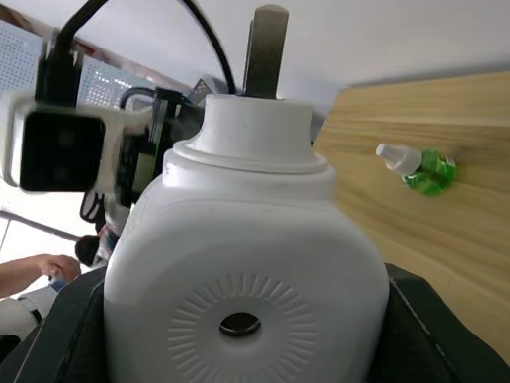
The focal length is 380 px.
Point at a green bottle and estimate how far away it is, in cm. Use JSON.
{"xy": [427, 172], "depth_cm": 38.7}
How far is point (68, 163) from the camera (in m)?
0.19
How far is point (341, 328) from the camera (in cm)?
7.4
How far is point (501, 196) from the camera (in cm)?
32.6
